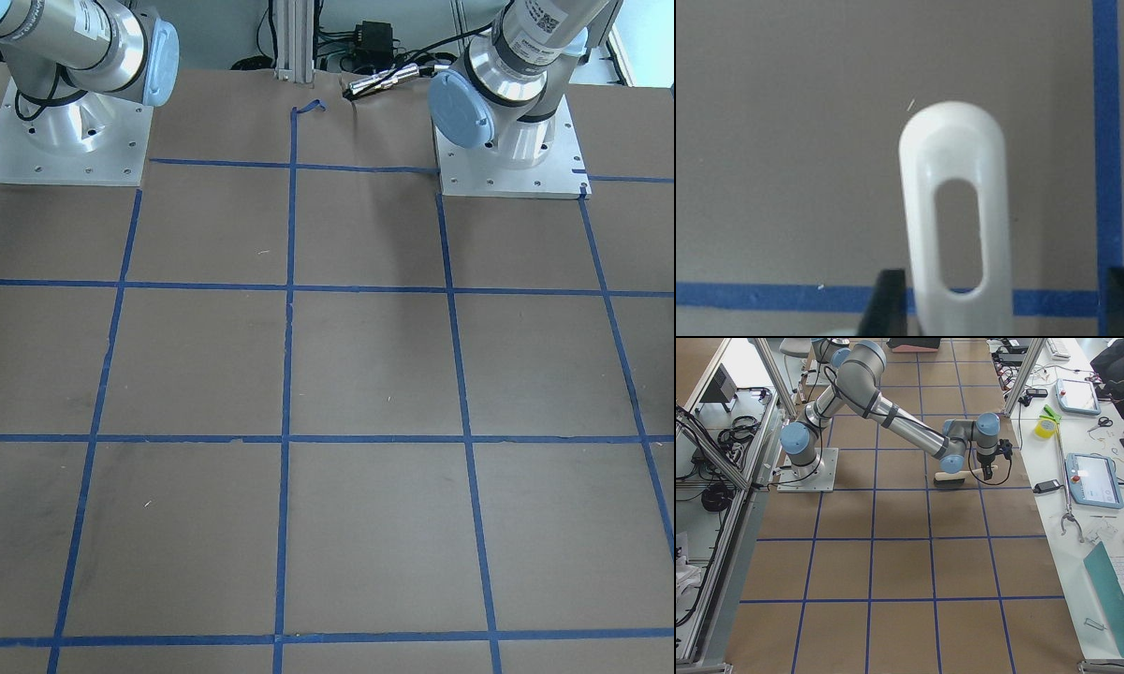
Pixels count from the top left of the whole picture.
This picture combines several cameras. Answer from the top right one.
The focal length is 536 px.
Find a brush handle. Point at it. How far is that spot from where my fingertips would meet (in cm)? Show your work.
Where the fingertips would meet: at (1005, 296), depth ≈ 16.0 cm
Brush handle: at (954, 230), depth ≈ 20.3 cm
Forward = object depth − fingertip depth = 20.3 − 16.0 = 4.3 cm
Right of the fingertips ≈ -1.6 cm
Down from the fingertips ≈ -1.0 cm
Straight-line distance = √(forward² + right² + down²) = √(4.3² + (-1.6)² + (-1.0)²) = 4.7 cm
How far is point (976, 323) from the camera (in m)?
0.176
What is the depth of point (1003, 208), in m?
0.199
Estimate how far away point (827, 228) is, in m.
0.205
